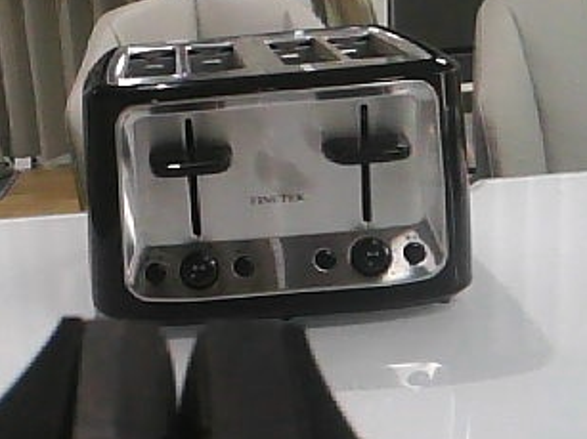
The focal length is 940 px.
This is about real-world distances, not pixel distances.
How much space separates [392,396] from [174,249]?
0.575 feet

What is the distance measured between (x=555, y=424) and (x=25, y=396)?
46.7cm

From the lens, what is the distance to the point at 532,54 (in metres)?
1.41

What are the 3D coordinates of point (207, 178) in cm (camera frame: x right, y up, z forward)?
(-5.7, 2.7, 62.2)

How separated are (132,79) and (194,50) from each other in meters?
0.14

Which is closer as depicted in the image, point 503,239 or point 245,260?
point 245,260

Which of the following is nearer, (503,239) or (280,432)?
(280,432)

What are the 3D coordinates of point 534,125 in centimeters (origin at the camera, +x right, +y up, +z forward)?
(33.7, 13.5, 137.5)

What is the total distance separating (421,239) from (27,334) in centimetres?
28.5

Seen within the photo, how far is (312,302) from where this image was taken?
0.65 meters

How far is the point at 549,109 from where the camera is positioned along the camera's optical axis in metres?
1.41

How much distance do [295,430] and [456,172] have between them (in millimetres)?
561

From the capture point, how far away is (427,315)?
2.198 ft

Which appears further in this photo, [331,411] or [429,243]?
[429,243]

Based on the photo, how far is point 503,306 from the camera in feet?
2.23

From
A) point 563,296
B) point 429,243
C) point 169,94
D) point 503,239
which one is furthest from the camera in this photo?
point 503,239

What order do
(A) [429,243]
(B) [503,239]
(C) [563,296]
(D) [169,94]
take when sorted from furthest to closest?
(B) [503,239] → (C) [563,296] → (A) [429,243] → (D) [169,94]

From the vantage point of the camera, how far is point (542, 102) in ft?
4.61

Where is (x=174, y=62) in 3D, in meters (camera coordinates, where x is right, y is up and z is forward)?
(-0.090, 0.120, 0.703)

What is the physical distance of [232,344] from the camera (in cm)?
11.0

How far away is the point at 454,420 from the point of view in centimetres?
53.1

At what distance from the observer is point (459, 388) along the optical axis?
567mm

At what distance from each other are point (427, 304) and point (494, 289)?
5.6 cm
